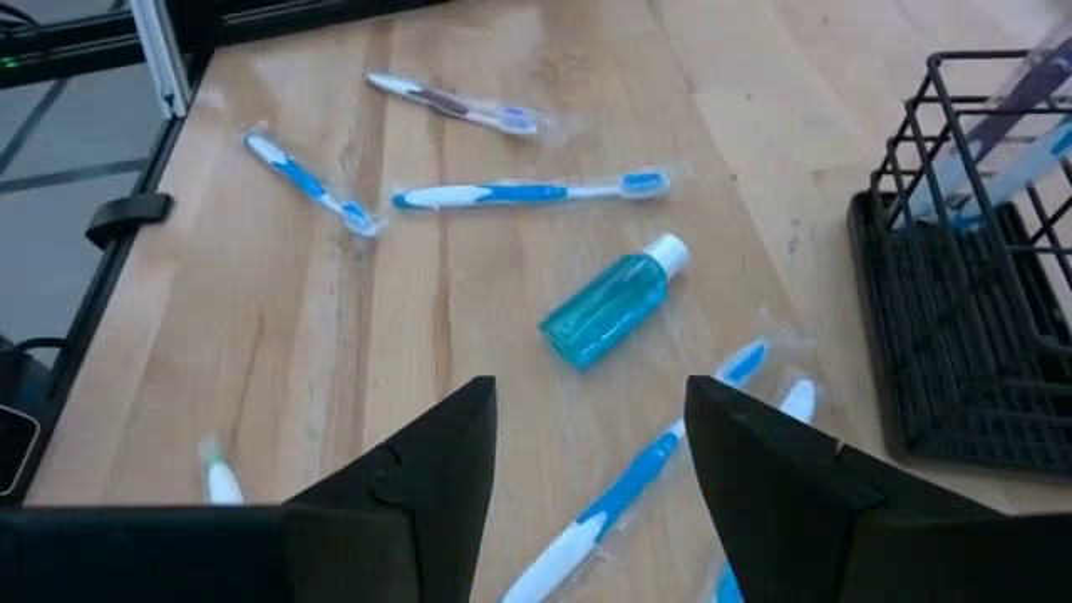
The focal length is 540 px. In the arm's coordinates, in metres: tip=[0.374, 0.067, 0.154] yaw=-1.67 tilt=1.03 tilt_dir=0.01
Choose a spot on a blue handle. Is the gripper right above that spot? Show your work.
Blue handle: at (612, 503)
Going straight down, the gripper lands at: (625, 564)
Gap right in the picture ≈ -0.003 m
Gap up in the picture ≈ 0.024 m
Picture right, in the arm's axes = (cos(yaw), sin(yaw)) = (cos(-1.67), sin(-1.67)) = (-0.099, -0.995)
Picture up, in the arm's axes = (-sin(yaw), cos(yaw)) = (0.995, -0.099)
Move = gap right × picture right + gap up × picture up = -0.003 × (-0.099, -0.995) + 0.024 × (0.995, -0.099) = (0.024, 0.001) m
Goal = tip + move = (0.374, 0.067) + (0.024, 0.001) = (0.398, 0.068) m
Distance to move = √(0.024² + 0.001²) = 0.024 m
Lined up (within 0.02 m)? 0.024 ≥ 0.02, so no
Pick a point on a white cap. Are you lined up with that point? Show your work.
White cap: at (667, 250)
Going straight down, the gripper lands at: (625, 564)
Gap right in the picture ≈ 0.038 m
Gap up in the picture ≈ 0.151 m
Picture right, in the arm's axes = (cos(yaw), sin(yaw)) = (cos(-1.67), sin(-1.67)) = (-0.099, -0.995)
Picture up, in the arm's axes = (-sin(yaw), cos(yaw)) = (0.995, -0.099)
Move = gap right × picture right + gap up × picture up = 0.038 × (-0.099, -0.995) + 0.151 × (0.995, -0.099) = (0.146, -0.053) m
Goal = tip + move = (0.374, 0.067) + (0.146, -0.053) = (0.520, 0.014) m
Distance to move = √(0.146² + (-0.053)²) = 0.155 m
Lined up (within 0.02 m)? 0.155 ≥ 0.02, so no
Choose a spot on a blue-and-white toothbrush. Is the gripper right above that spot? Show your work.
Blue-and-white toothbrush: at (642, 185)
Going straight down, the gripper lands at: (625, 564)
Gap right in the picture ≈ 0.031 m
Gap up in the picture ≈ 0.210 m
Picture right, in the arm's axes = (cos(yaw), sin(yaw)) = (cos(-1.67), sin(-1.67)) = (-0.099, -0.995)
Picture up, in the arm's axes = (-sin(yaw), cos(yaw)) = (0.995, -0.099)
Move = gap right × picture right + gap up × picture up = 0.031 × (-0.099, -0.995) + 0.210 × (0.995, -0.099) = (0.206, -0.052) m
Goal = tip + move = (0.374, 0.067) + (0.206, -0.052) = (0.580, 0.015) m
Distance to move = √(0.206² + (-0.052)²) = 0.212 m
Lined up (within 0.02 m)? 0.212 ≥ 0.02, so no
